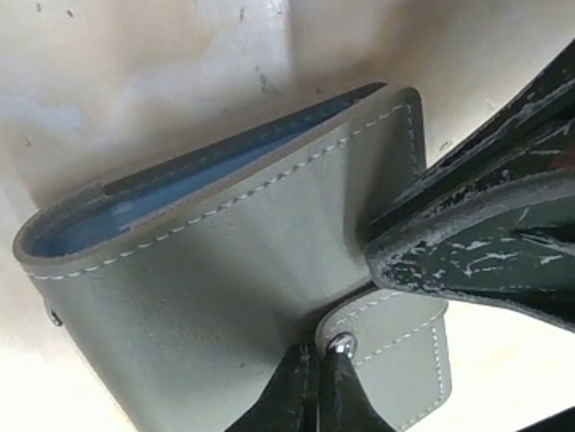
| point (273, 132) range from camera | 0.129 m |
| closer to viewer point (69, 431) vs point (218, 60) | point (218, 60) |
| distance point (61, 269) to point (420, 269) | 0.063 m |
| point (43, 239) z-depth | 0.118 m |
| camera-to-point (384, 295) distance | 0.151 m |
